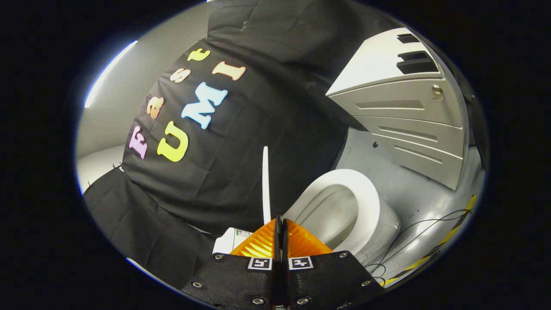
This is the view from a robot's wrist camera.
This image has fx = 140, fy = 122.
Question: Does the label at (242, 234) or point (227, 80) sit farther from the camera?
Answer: point (227, 80)

